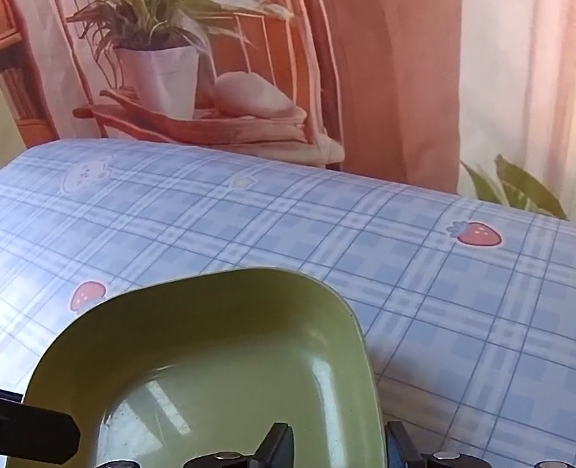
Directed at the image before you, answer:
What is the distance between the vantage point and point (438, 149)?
0.389 metres

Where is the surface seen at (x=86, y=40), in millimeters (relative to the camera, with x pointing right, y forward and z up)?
(-263, 572, 260)

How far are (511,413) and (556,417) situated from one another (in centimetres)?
1.9

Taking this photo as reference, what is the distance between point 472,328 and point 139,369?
5.74 inches

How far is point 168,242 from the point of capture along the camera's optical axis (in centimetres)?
30.1

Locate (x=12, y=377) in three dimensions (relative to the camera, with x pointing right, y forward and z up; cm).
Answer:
(-15.6, 23.6, -7.2)

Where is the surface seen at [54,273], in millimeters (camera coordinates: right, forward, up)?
(-155, 302, -21)

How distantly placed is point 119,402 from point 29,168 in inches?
14.84

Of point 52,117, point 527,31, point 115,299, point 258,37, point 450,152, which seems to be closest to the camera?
point 115,299

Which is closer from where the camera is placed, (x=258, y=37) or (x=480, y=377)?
(x=480, y=377)

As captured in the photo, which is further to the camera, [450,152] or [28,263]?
[450,152]

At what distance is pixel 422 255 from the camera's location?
253 mm

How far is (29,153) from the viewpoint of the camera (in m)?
0.508

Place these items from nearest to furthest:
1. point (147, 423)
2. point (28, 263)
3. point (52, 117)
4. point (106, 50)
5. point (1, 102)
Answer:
1. point (147, 423)
2. point (28, 263)
3. point (106, 50)
4. point (52, 117)
5. point (1, 102)

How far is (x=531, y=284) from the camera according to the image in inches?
8.78

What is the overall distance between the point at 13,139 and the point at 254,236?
3.188 feet

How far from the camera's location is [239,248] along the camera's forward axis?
0.929 ft

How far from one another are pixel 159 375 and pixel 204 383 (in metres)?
0.022

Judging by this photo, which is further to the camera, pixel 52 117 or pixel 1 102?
pixel 1 102

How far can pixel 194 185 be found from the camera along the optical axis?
0.353 meters

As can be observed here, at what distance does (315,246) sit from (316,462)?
0.474ft

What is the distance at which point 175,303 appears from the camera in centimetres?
19.4

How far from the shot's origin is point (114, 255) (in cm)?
30.2
